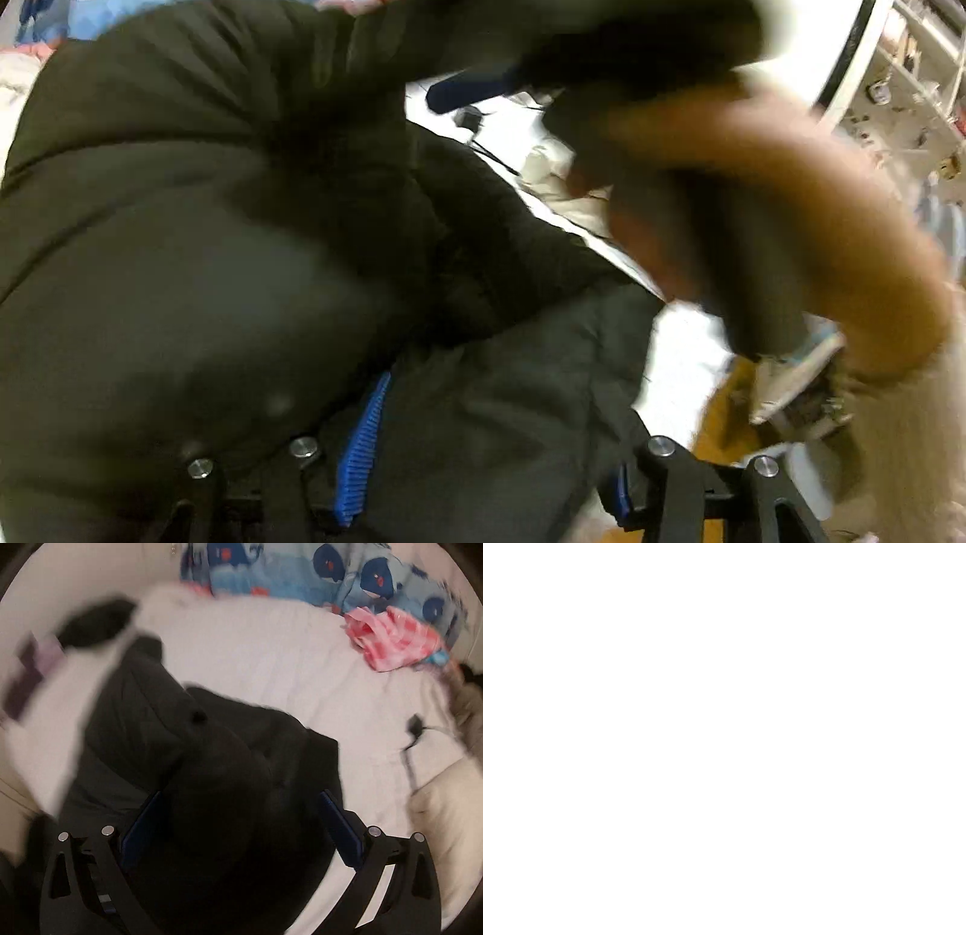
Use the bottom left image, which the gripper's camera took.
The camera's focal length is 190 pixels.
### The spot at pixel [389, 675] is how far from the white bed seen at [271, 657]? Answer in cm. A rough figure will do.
42 cm

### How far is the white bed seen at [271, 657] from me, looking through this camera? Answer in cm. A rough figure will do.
53 cm

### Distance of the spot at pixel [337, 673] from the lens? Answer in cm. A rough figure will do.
47 cm

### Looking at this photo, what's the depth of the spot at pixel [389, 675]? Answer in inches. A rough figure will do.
18 in

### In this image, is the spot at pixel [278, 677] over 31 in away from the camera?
nope

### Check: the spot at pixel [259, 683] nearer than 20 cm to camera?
nope

